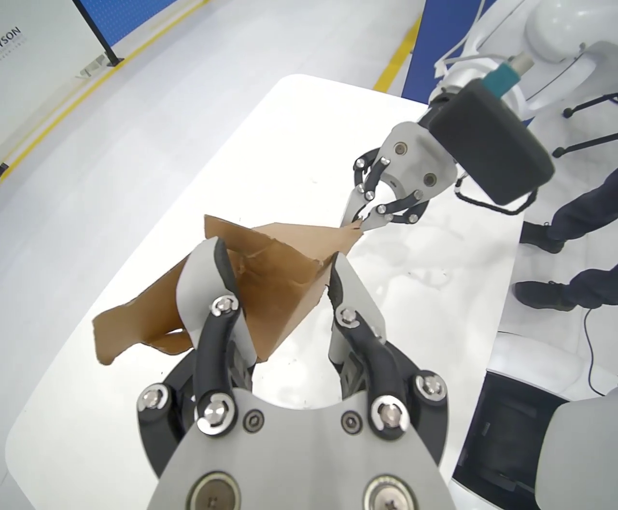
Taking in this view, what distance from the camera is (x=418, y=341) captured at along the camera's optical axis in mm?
324

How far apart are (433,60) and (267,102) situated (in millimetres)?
1011

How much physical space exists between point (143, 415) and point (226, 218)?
399mm

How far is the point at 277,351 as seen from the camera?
13.29 inches

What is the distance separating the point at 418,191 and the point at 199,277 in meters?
0.198

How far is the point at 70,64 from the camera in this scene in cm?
177.5

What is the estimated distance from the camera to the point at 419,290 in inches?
13.81

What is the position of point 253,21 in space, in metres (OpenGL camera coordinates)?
(-0.456, 2.309, -2.096)

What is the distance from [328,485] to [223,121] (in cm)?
190.5

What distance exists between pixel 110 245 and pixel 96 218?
0.253 meters

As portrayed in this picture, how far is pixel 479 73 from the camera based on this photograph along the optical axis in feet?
0.578

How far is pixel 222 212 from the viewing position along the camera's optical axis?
0.439m

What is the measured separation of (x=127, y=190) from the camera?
1.413 m

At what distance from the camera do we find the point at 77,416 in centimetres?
32.0

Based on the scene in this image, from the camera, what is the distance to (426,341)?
323 millimetres

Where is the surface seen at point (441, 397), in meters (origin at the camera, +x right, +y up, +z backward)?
(0.044, -0.043, -0.070)

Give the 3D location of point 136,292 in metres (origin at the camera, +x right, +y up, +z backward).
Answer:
(-0.283, -0.056, -0.390)

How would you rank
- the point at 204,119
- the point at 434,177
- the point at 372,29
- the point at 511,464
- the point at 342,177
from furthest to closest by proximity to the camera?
the point at 372,29 → the point at 204,119 → the point at 511,464 → the point at 342,177 → the point at 434,177

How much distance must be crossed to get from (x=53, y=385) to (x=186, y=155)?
1486 mm

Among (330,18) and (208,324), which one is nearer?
(208,324)

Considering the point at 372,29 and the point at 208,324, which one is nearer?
the point at 208,324

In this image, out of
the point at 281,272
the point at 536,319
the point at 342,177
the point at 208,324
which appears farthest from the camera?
the point at 536,319

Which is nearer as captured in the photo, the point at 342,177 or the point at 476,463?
the point at 342,177
